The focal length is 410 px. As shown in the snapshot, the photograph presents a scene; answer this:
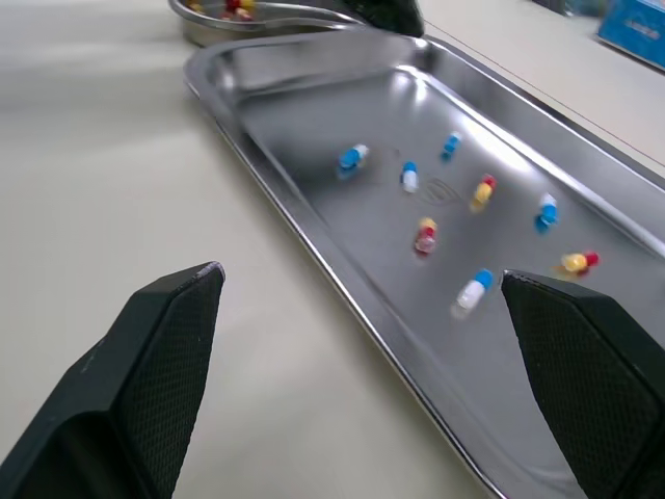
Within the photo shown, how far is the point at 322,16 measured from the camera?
14.80 inches

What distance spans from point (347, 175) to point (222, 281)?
0.495ft

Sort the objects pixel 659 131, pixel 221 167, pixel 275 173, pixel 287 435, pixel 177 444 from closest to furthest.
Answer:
1. pixel 177 444
2. pixel 287 435
3. pixel 275 173
4. pixel 221 167
5. pixel 659 131

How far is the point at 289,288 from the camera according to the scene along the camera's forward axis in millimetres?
177

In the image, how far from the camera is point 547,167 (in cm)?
27.3

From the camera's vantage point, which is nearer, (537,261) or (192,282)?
(192,282)

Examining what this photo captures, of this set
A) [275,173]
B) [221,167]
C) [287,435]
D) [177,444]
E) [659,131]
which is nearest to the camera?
[177,444]

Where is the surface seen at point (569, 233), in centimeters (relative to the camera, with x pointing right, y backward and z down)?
(14.0, -23.4, -1.2)

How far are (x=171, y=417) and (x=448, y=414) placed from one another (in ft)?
0.28

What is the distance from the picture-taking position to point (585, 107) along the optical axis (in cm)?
34.5

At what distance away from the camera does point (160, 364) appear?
2.58 inches

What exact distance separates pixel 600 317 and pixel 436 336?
105mm

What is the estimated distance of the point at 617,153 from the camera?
9.85 inches

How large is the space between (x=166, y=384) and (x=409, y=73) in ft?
1.06

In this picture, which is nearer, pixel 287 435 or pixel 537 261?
pixel 287 435

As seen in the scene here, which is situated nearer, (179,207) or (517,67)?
(179,207)

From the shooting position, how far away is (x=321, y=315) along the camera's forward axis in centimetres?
17.1

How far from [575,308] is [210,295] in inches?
2.93

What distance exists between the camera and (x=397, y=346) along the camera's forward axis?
0.14 m

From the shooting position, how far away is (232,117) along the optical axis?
21.1 centimetres

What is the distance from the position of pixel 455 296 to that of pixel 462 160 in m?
0.12

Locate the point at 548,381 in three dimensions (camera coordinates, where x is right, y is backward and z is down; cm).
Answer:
(4.5, -8.2, 2.6)

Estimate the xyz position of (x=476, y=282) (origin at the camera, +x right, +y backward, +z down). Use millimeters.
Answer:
(67, -185, 13)
